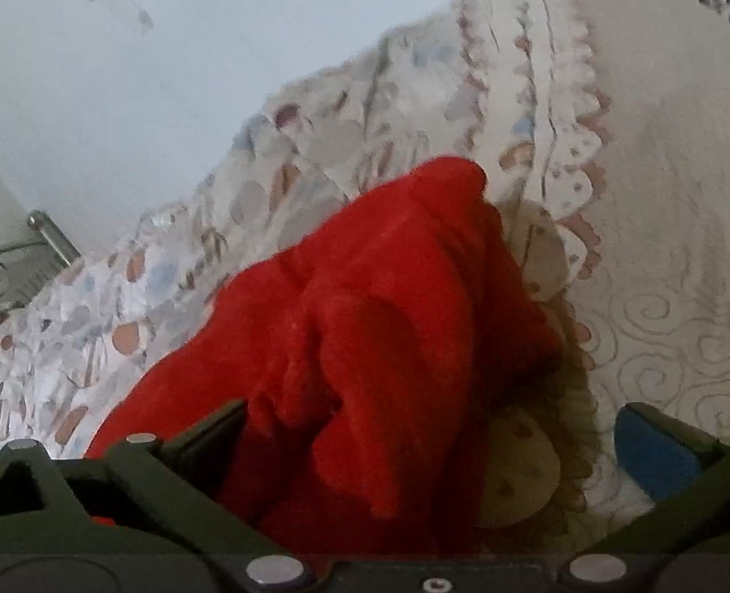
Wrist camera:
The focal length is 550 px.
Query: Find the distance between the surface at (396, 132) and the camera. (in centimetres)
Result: That's 52.7 centimetres.
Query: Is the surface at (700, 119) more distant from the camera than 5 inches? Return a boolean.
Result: True
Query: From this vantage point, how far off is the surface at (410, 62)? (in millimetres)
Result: 613 millimetres from the camera.
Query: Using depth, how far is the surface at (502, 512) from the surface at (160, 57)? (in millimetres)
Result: I'd say 1734 millimetres.
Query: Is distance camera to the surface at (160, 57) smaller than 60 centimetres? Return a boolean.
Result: False
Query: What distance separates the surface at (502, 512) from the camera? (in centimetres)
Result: About 13.4 centimetres from the camera.
